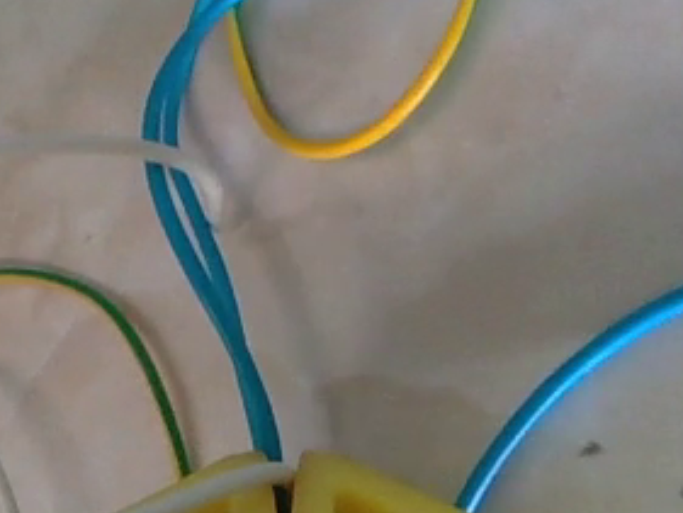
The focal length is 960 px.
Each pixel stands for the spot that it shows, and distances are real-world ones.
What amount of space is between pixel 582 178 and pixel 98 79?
67mm

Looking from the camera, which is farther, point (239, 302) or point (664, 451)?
point (239, 302)

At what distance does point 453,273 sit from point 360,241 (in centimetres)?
1.1

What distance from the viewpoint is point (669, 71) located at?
0.286 ft

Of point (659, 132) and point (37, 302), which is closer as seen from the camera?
point (659, 132)

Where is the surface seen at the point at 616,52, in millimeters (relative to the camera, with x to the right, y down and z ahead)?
(26, -19, 90)

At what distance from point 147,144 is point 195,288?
0.065 ft

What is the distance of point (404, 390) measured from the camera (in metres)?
0.10

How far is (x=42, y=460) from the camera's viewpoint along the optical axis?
124 millimetres

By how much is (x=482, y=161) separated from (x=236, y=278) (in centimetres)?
3.2

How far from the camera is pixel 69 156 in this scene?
0.414 feet

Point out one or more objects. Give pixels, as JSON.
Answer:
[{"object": "doubled blue strand", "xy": [168, 120]}, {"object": "yellow strand", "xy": [334, 144]}]

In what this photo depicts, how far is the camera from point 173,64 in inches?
4.54

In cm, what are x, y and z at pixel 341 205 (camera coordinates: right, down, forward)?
(0.0, -0.6, 10.4)

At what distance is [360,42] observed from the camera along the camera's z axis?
0.10m

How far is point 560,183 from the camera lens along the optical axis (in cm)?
9.2

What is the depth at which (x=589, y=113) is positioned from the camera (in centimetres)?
9.1
